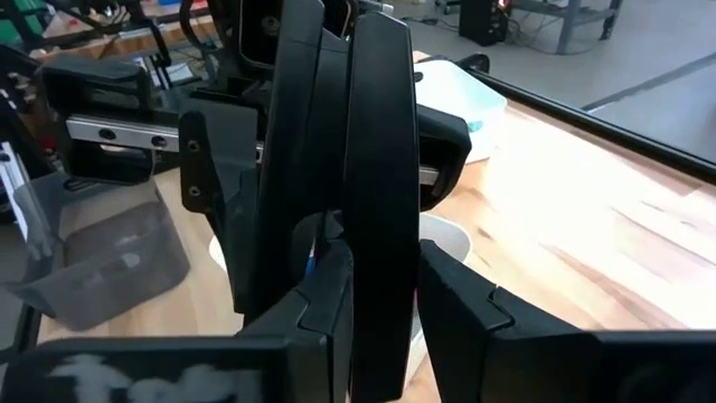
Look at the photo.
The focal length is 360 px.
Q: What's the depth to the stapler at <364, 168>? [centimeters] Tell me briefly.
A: The camera sees the stapler at <364, 168> at a depth of 10.0 cm.
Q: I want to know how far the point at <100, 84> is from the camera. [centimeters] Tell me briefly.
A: The camera sees the point at <100, 84> at a depth of 14.8 cm.
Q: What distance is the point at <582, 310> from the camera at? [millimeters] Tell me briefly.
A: Measured from the camera, the point at <582, 310> is 319 mm away.
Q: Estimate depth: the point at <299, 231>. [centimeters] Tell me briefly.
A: The estimated depth of the point at <299, 231> from the camera is 10.4 cm.
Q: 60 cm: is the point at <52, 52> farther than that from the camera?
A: Yep.
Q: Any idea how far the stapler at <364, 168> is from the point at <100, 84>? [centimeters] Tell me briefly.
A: distance from the stapler at <364, 168> to the point at <100, 84> is roughly 12.3 cm
